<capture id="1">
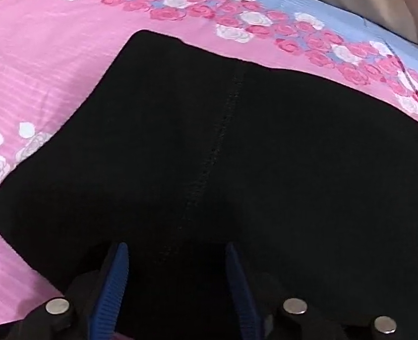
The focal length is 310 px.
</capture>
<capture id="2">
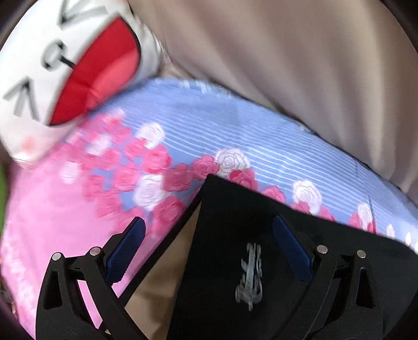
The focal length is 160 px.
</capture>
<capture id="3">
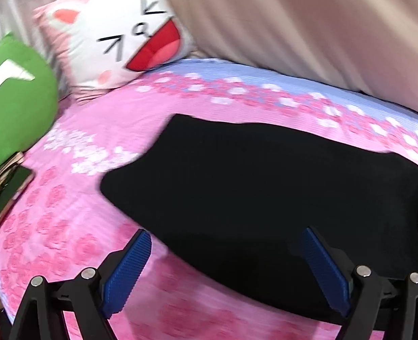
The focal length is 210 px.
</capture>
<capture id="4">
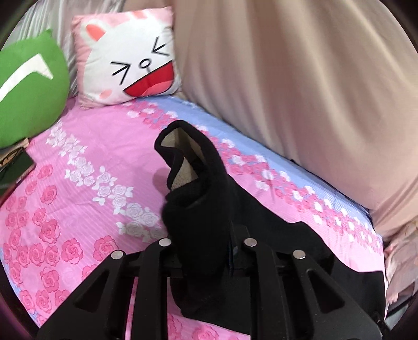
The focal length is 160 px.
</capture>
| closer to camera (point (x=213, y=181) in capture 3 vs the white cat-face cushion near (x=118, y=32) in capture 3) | Point (x=213, y=181) in capture 3. |
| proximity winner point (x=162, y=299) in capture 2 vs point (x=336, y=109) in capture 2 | Point (x=162, y=299) in capture 2. |
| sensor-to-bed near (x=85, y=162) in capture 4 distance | 230 mm. |
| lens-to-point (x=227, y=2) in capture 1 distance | 322 mm. |
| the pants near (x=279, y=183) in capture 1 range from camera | 152 mm. |
